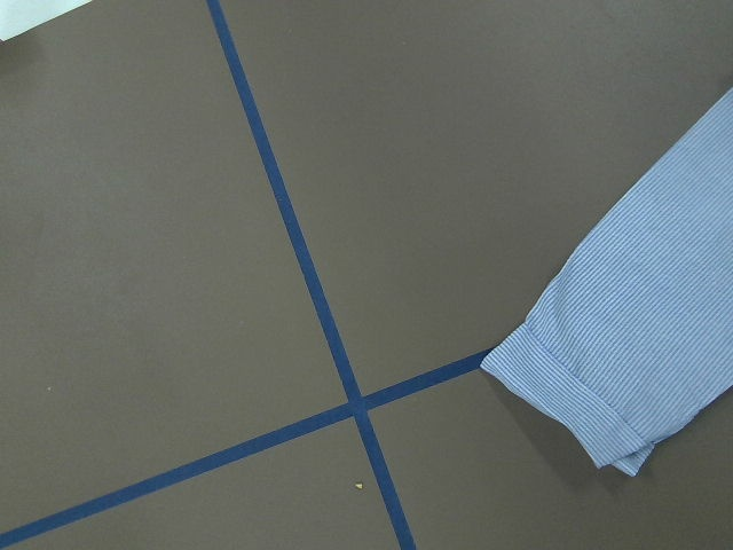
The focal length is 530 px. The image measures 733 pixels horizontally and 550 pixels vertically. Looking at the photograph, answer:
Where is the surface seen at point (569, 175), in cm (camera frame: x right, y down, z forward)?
(14.5, -7.3, 38.0)

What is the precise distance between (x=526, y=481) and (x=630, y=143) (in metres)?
0.246

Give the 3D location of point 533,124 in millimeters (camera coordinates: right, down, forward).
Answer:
(121, -112, 390)

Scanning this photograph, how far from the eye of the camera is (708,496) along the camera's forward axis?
13.28 inches

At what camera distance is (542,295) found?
1.199 feet

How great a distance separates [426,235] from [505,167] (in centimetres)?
7.6

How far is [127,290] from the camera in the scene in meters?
0.407

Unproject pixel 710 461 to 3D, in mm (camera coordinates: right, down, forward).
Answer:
(221, 118, 341)

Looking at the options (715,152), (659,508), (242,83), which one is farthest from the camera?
(242,83)

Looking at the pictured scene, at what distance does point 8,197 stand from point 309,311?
10.62 inches

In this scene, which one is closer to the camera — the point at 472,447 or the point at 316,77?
the point at 472,447

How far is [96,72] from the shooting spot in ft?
1.446

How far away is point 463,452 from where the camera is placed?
0.359 metres

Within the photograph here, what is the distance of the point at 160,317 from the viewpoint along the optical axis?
0.400 m

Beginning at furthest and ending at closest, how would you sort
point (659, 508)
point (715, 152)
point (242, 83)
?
point (242, 83), point (715, 152), point (659, 508)

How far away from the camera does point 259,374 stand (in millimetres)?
384

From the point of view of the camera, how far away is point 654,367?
34.5cm

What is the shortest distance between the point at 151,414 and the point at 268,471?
3.81 inches

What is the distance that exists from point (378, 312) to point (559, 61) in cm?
23.0

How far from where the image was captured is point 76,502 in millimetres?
385

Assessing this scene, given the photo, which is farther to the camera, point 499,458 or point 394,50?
point 394,50

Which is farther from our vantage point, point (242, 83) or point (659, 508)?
point (242, 83)

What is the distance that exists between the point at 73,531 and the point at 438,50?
17.52 inches
